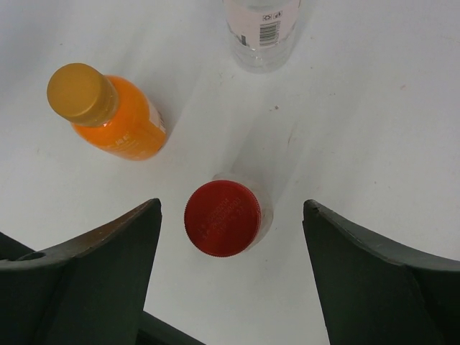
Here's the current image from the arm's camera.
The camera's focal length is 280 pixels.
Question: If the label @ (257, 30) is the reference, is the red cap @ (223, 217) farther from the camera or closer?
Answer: closer

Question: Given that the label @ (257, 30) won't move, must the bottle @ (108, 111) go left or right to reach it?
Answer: right

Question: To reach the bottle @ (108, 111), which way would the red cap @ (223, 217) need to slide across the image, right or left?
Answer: left

